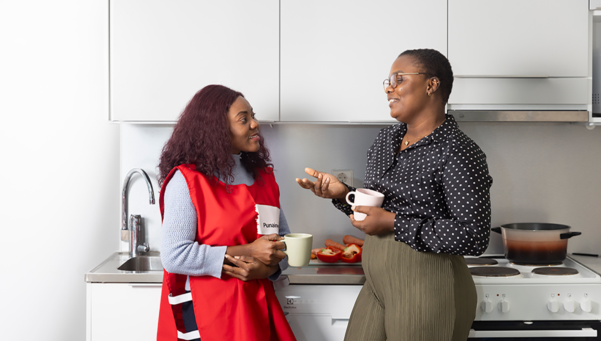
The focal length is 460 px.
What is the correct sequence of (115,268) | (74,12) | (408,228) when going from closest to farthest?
1. (408,228)
2. (115,268)
3. (74,12)

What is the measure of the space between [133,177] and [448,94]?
1.44 metres

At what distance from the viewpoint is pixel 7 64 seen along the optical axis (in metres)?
2.07

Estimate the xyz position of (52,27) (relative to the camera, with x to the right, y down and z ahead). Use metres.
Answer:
(-1.12, -0.64, 2.07)

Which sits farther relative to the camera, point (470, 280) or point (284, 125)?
point (284, 125)

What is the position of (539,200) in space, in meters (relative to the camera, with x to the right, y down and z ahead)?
(1.13, 0.14, 2.16)

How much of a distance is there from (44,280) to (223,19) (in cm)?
145

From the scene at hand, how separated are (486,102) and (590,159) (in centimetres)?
76

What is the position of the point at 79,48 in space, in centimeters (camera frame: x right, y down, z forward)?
(-100, -55, 208)

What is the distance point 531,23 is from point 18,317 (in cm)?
254

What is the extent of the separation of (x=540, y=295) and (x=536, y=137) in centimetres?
83

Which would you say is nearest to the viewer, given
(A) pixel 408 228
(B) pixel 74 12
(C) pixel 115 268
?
(A) pixel 408 228

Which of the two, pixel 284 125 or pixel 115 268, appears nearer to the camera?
pixel 115 268

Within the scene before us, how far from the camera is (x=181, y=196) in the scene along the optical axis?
1.34 m

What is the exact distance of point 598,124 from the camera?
1.90 metres

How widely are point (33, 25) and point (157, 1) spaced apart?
0.74 meters

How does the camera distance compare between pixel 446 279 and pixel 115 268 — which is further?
pixel 115 268

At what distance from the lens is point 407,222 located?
1.24m

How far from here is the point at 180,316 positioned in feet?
4.62

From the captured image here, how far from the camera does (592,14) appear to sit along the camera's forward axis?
1799 millimetres

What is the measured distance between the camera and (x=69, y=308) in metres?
2.12

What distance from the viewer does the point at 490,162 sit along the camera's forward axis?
7.11 ft

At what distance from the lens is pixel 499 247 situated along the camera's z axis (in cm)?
216
